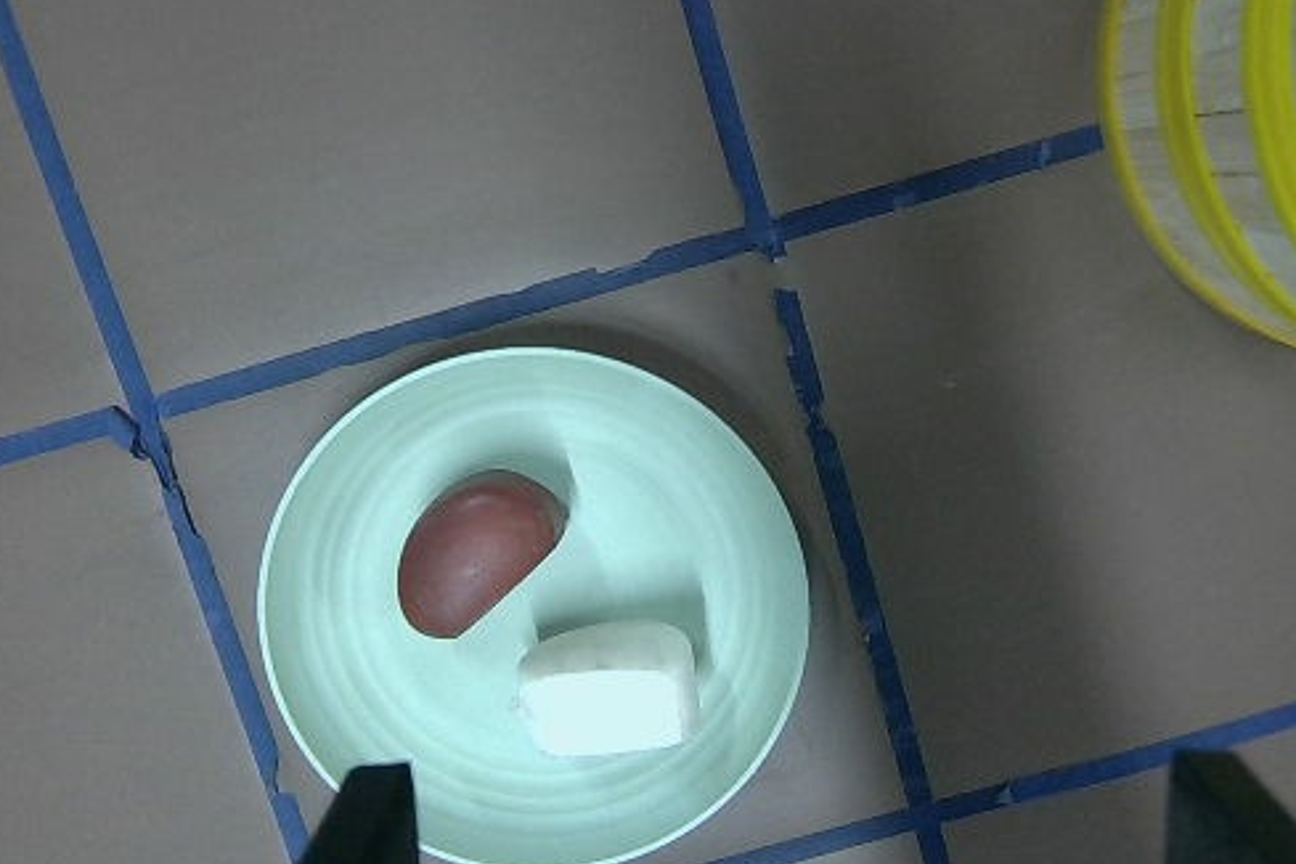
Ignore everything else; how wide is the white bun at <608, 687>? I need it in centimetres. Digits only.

6.4

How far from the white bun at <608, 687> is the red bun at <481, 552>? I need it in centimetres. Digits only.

6.5

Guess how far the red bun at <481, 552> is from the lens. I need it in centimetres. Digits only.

42.5

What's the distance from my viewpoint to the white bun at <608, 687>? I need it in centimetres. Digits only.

43.0

